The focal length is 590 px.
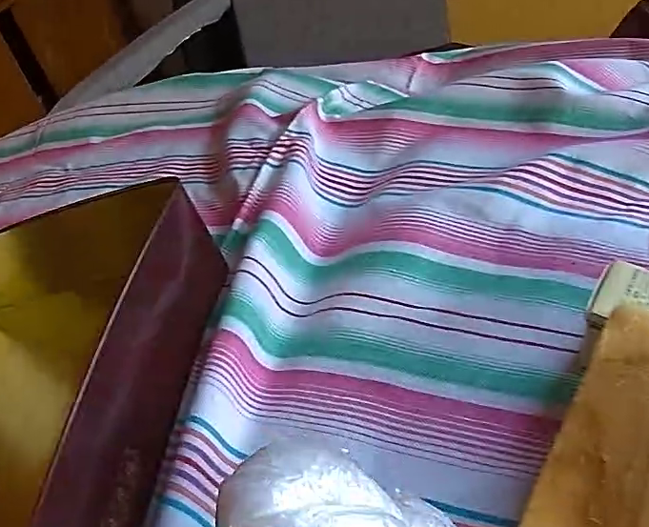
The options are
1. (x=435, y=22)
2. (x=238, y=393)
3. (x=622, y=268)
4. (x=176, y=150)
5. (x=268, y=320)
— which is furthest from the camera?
(x=435, y=22)

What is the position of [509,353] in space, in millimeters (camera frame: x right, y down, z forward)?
(67, 31, 203)

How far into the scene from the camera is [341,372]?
0.214 m

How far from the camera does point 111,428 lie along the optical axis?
17.9 cm

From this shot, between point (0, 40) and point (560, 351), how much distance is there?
1.283 metres

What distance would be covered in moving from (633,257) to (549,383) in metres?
0.078

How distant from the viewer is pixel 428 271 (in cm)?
24.1

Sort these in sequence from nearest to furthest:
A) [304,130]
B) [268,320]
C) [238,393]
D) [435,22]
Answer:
[238,393] < [268,320] < [304,130] < [435,22]

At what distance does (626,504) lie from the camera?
11.9cm

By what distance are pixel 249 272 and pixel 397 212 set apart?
0.073 m

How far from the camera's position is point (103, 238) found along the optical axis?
291 mm

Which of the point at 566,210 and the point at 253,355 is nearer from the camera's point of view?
the point at 253,355

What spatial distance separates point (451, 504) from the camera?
0.165m

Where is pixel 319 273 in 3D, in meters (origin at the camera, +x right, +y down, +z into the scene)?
(-0.002, 0.005, 0.271)

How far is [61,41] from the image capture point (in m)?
1.191

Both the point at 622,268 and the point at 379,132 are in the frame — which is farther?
the point at 379,132

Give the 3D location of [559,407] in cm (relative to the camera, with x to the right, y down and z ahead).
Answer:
(7.9, 4.6, 18.1)

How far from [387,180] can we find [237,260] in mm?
89

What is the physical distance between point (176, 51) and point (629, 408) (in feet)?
3.209

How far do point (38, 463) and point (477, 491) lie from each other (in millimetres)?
192

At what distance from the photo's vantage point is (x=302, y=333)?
239 millimetres

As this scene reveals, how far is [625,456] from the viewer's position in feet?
0.409

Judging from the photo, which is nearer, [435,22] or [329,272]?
[329,272]
